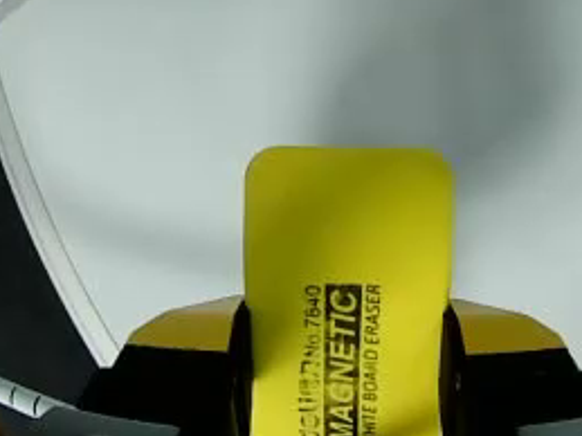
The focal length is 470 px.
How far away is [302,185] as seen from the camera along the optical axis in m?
0.10

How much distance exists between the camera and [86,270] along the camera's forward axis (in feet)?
0.71

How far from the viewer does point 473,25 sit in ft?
0.56

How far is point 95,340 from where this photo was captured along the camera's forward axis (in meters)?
0.22

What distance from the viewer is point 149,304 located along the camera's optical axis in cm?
21.2

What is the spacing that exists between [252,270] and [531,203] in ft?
0.42

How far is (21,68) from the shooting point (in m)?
0.21

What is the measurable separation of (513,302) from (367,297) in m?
0.12

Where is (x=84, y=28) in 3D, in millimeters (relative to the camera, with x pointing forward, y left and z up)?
(197, 101, 83)

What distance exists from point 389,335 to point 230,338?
0.111ft

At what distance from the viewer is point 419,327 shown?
10.0 cm

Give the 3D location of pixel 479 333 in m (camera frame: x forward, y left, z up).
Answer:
(0.089, -0.037, -0.025)

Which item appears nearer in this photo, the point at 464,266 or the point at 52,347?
the point at 464,266

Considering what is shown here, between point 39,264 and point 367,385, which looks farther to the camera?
point 39,264

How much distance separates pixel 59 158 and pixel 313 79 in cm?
12.7

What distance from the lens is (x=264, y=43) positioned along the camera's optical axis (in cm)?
18.4

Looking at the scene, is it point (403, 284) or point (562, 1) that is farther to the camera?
point (562, 1)

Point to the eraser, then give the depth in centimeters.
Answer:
(340,295), 10.1 centimeters
